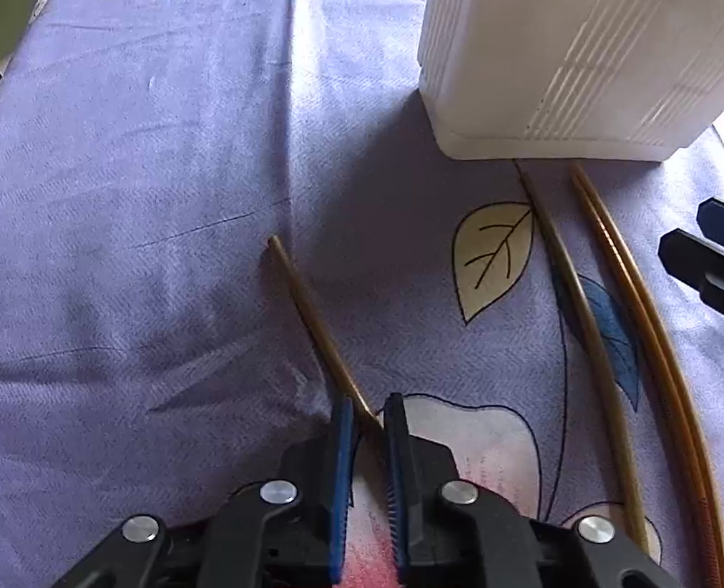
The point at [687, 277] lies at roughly 125 mm from the camera.
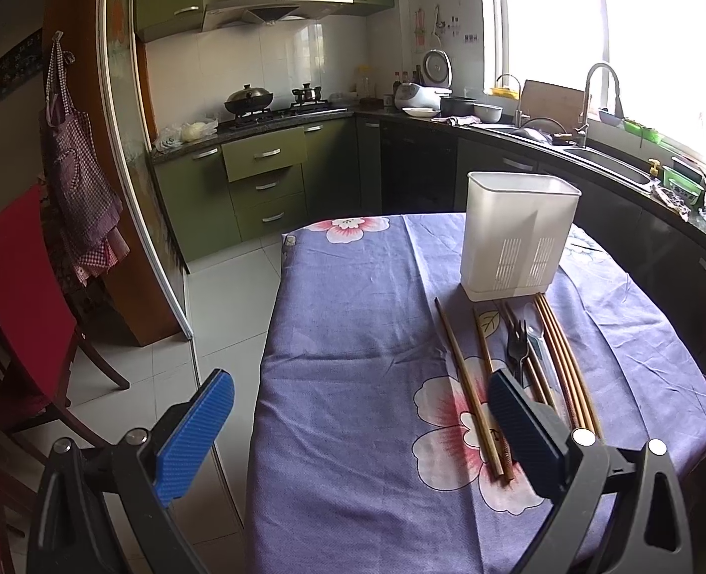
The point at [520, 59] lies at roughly 1204 mm from the camera.
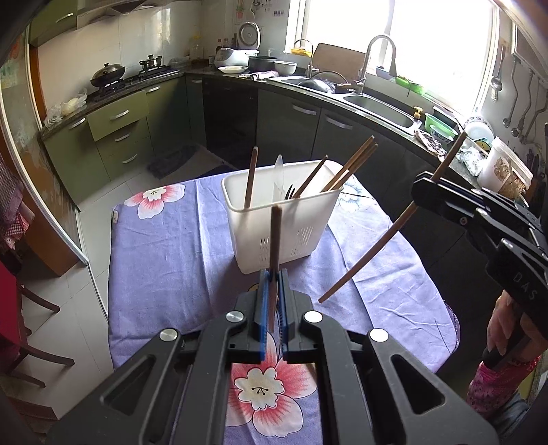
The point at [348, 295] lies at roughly 318 mm from the camera.
